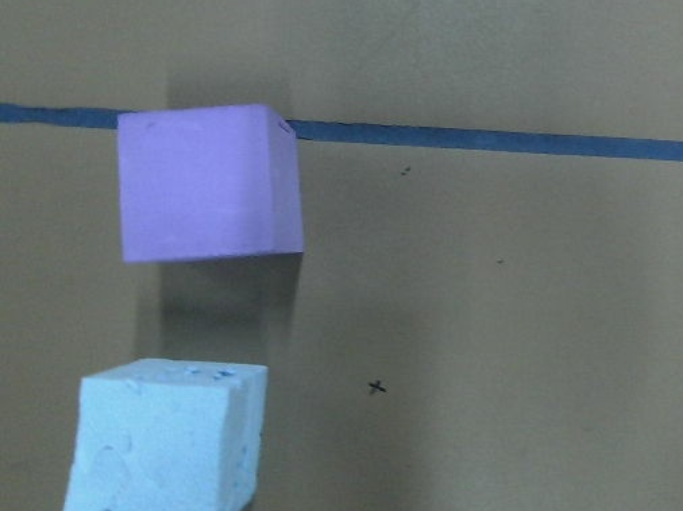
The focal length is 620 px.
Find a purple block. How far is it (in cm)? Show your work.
Location: (208, 173)
Edge pixels: (203, 109), (214, 256)
Span in the image = sqrt((214 - 203)^2 + (256 - 109)^2) = 147 px
Real span: about 5.9 cm
Depth = focal length * real span / span in the image = 620 * 5.9 / 147 = 24.9 cm
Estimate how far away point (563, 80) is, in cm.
31.2
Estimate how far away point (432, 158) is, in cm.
30.8
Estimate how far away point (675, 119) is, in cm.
31.1
